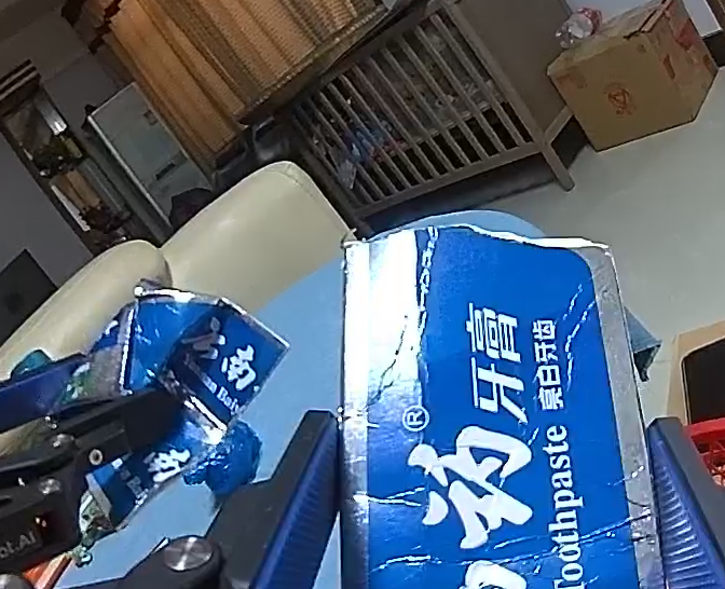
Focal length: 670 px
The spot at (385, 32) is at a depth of 221 cm.
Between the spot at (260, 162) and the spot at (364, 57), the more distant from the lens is the spot at (260, 162).
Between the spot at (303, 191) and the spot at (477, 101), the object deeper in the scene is the spot at (477, 101).
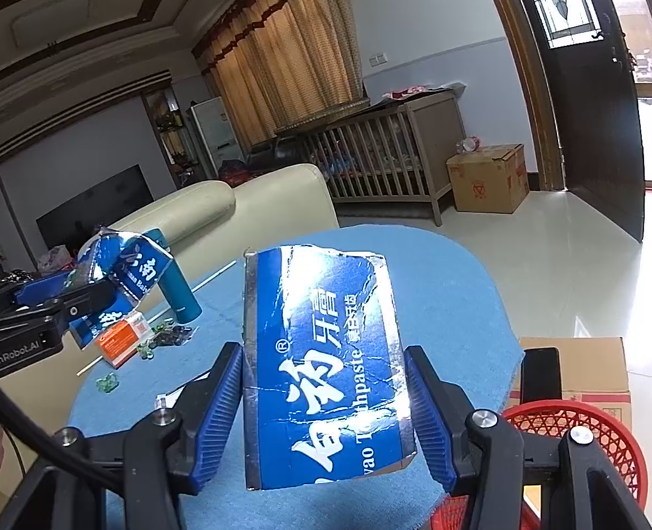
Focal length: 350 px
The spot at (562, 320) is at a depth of 107 cm.
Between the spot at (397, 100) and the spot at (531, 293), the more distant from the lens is the spot at (397, 100).
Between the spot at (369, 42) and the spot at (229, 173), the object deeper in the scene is the spot at (229, 173).
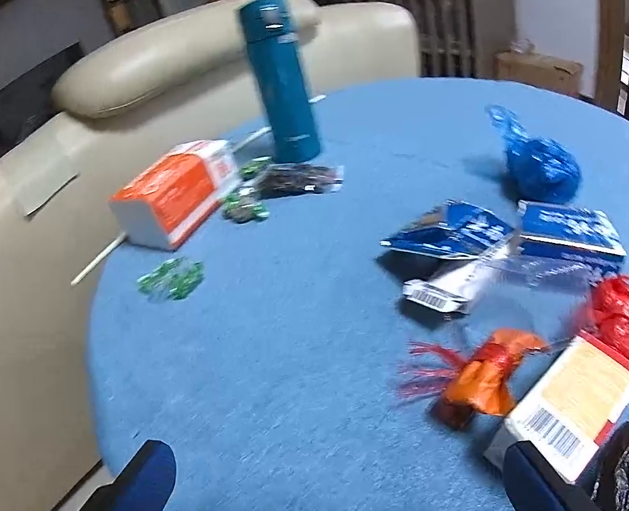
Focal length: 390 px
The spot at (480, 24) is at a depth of 161 cm.
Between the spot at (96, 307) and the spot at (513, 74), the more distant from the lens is the spot at (513, 74).
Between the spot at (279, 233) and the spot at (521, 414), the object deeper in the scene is the spot at (279, 233).
